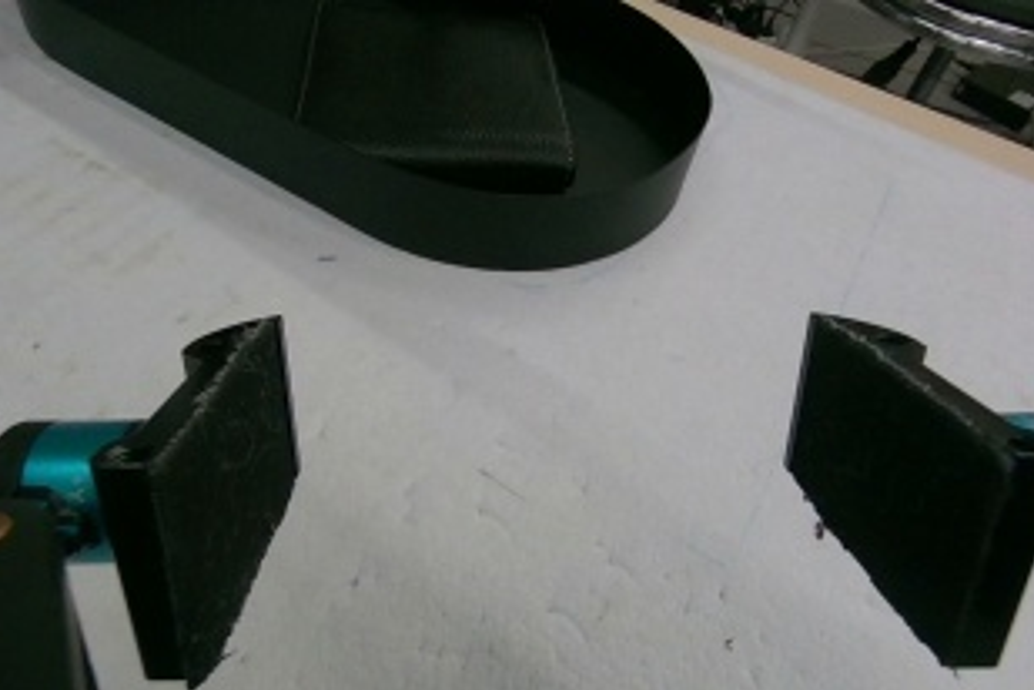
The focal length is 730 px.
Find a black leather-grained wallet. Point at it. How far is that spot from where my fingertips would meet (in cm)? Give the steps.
Where the fingertips would meet: at (541, 443), depth ≈ 11.2 cm
Black leather-grained wallet: at (429, 75), depth ≈ 27.3 cm
Forward = object depth - fingertip depth = 27.3 - 11.2 = 16.1 cm
Right of the fingertips ≈ -2.9 cm
Down from the fingertips ≈ -12.9 cm
Straight-line distance = sqrt(forward^2 + right^2 + down^2) = sqrt(16.1^2 + (-2.9)^2 + (-12.9)^2) = 20.8 cm
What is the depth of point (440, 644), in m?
0.159
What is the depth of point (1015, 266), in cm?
27.0
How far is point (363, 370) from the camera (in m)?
0.203
